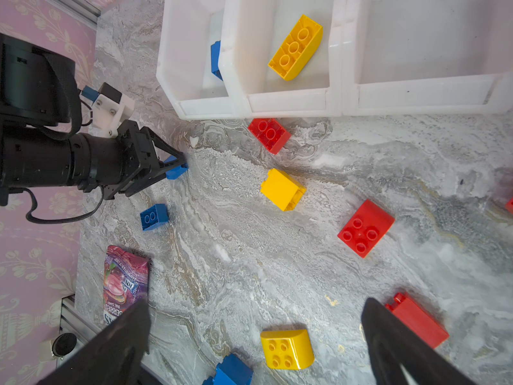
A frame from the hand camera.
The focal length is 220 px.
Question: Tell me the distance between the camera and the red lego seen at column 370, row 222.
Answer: 21.6 cm

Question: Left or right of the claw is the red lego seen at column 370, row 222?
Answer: right

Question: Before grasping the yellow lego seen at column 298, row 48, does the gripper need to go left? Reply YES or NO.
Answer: NO

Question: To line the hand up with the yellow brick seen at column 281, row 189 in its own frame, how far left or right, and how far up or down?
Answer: 3.4 cm to the right, then 2.7 cm down

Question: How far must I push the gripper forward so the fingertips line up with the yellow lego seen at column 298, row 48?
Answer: 24.4 cm

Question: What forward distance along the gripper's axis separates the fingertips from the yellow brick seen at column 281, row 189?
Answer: 16.1 cm

